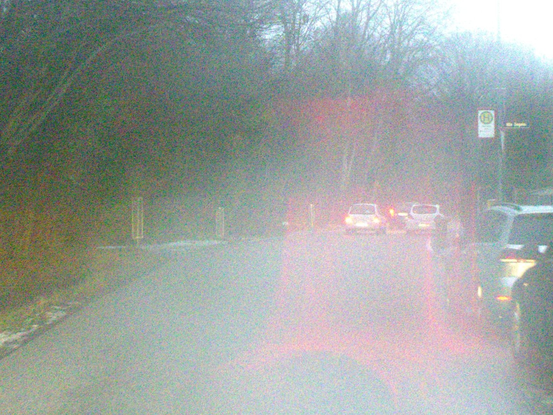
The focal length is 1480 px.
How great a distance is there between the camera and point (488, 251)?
16.3 metres

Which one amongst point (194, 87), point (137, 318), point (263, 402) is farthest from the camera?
point (194, 87)

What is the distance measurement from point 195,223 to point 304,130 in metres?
22.2

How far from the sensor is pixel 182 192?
50.4m

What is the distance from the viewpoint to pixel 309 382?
11577 millimetres

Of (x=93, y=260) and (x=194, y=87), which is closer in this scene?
(x=93, y=260)

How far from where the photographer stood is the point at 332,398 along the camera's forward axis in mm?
10873

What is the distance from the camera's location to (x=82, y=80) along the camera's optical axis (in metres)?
26.1

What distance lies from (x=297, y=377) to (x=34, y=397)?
233 centimetres

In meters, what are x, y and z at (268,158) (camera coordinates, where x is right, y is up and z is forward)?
(-0.37, 2.23, 68.18)

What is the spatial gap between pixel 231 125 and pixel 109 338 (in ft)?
131

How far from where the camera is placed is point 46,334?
1626cm

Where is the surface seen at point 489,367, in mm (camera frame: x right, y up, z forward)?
(1870, -1394, 13004)

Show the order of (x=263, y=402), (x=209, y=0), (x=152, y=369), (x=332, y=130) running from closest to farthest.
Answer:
(x=263, y=402) → (x=152, y=369) → (x=209, y=0) → (x=332, y=130)

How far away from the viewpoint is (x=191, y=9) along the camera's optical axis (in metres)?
24.1

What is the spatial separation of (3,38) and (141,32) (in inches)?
165

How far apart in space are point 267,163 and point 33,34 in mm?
42001

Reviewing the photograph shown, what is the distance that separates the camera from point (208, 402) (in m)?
10.4

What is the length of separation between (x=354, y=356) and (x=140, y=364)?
209 centimetres

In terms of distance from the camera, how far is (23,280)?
93.6ft

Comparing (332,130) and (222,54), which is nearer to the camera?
(222,54)

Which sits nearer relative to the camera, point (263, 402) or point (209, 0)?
point (263, 402)

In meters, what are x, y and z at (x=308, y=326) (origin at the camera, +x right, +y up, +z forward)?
(0.36, -1.33, 16.71)
